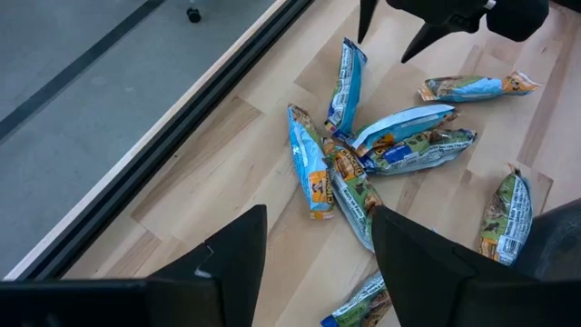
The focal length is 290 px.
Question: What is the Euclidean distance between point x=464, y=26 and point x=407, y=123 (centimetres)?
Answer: Close to 9.8 centimetres.

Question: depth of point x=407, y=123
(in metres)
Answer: Roughly 0.305 metres from the viewpoint.

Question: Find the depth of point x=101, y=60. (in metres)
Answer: 1.385 metres.

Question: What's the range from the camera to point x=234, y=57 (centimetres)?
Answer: Roughly 34.4 centimetres.

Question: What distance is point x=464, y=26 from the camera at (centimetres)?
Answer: Maybe 24.0 centimetres.

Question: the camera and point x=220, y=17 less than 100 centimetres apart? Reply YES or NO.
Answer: NO.

